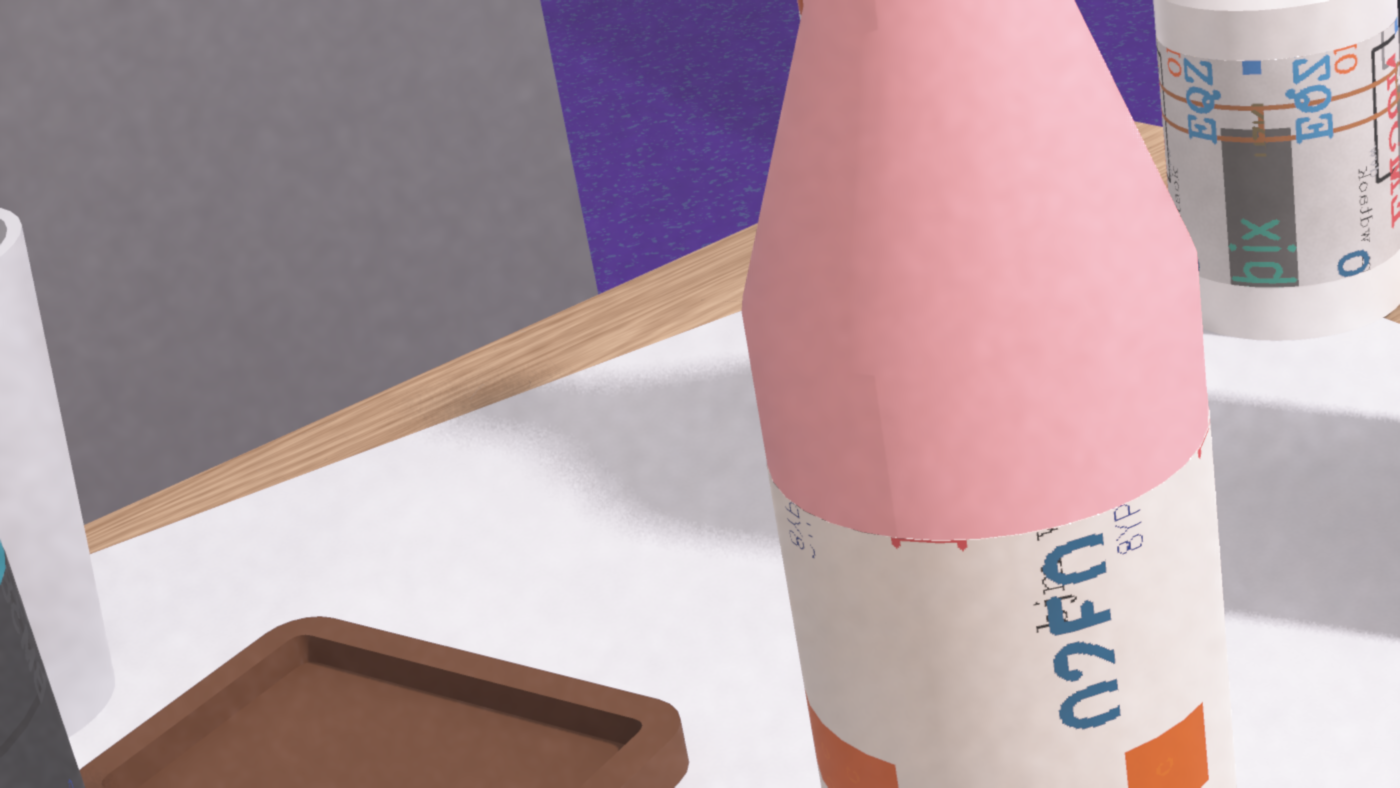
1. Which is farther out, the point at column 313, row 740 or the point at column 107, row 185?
The point at column 107, row 185.
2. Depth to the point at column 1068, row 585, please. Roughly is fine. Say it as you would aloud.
Two hundred eighty-two millimetres.
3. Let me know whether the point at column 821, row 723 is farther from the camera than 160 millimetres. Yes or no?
Yes.
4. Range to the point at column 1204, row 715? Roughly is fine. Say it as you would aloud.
Three hundred four millimetres.
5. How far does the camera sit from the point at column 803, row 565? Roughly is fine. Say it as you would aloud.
Three hundred millimetres.
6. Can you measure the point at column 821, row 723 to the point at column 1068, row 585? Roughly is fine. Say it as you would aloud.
Forty-eight millimetres.
